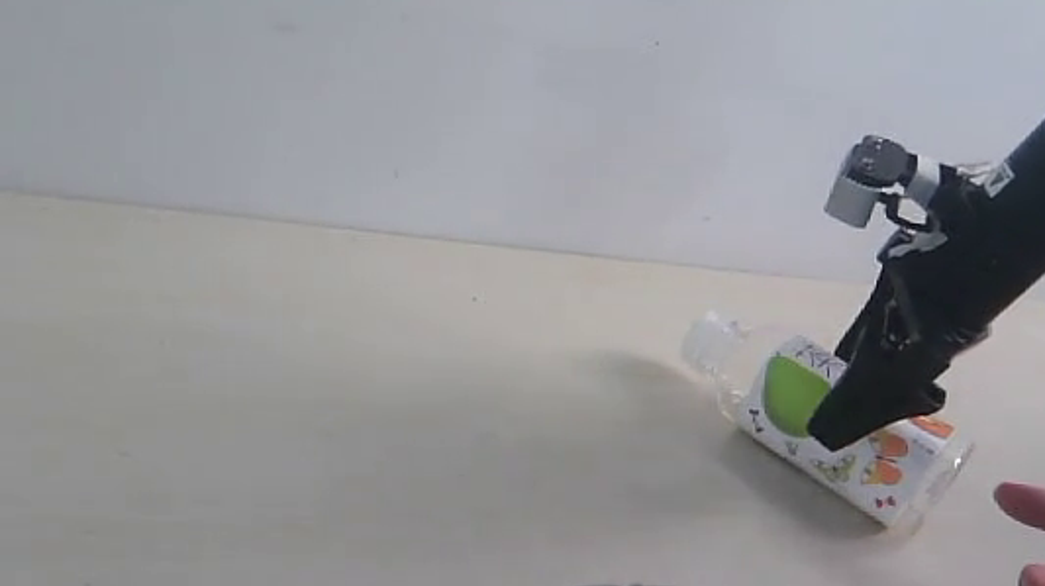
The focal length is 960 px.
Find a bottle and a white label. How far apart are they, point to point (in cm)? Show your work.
Bottle: pixel (773, 375), depth: about 57.1 cm
White label: pixel (883, 469), depth: about 54.7 cm
Offset in the image plane: about 7.9 cm
Depth offset = 57.1 - 54.7 = 2.4 cm
Straight-line distance = sqrt(offset in the image plane^2 + depth offset^2) = sqrt(7.9^2 + 2.4^2) = 8.3 cm
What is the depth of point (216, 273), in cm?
55.7
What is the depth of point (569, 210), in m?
0.703
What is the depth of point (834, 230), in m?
0.812
